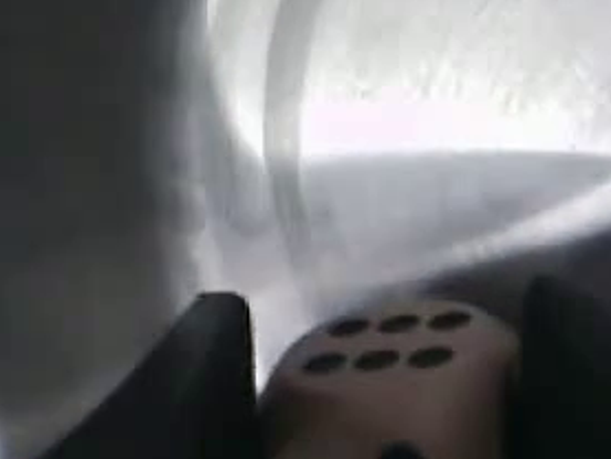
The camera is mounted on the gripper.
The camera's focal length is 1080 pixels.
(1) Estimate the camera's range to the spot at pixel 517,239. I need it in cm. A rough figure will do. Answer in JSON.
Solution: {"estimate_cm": 15}
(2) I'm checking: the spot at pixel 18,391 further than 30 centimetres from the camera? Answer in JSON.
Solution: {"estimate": false}
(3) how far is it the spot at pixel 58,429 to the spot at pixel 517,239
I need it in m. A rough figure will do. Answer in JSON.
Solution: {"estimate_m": 0.07}
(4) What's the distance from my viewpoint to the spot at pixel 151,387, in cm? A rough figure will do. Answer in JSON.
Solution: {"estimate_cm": 10}
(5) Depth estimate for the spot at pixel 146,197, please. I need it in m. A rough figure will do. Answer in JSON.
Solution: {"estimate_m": 0.16}
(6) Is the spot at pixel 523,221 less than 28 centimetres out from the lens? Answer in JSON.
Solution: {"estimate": true}
